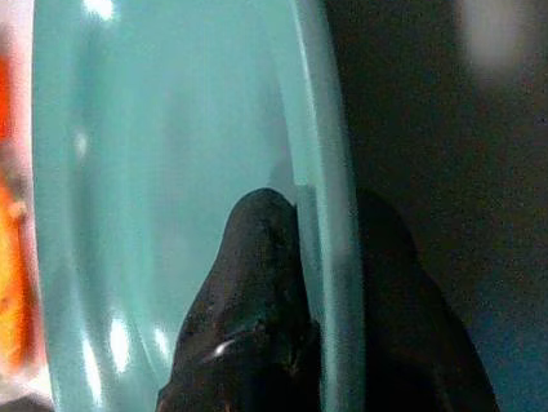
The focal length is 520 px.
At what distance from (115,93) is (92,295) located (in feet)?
0.265

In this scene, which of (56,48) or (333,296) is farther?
(56,48)

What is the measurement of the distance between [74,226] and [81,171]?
0.023 meters

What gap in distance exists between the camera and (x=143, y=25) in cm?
15.4

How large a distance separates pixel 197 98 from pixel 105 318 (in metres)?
0.112

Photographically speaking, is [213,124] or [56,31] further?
[56,31]

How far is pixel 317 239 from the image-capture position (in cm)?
6.7

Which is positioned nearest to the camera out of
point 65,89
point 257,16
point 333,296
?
point 333,296

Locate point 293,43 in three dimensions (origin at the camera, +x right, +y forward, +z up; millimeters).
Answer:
(2, 60, 19)

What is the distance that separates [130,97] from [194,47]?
5.1 cm

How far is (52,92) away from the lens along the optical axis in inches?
7.97

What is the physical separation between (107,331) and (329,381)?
165mm

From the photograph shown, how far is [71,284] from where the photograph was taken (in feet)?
0.694

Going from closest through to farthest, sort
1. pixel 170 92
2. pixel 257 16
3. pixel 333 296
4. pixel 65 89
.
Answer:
pixel 333 296
pixel 257 16
pixel 170 92
pixel 65 89

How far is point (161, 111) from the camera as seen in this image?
6.09 inches

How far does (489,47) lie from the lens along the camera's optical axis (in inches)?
3.88

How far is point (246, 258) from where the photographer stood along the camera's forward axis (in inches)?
2.82

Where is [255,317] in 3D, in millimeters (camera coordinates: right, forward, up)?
(-2, 64, -13)

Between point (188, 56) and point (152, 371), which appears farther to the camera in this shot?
point (152, 371)

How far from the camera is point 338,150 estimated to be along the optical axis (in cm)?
6.1

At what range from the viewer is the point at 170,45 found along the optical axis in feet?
0.464

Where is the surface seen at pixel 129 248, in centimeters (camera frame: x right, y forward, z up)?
(-5.2, 19.1, -1.5)

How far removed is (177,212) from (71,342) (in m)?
0.087
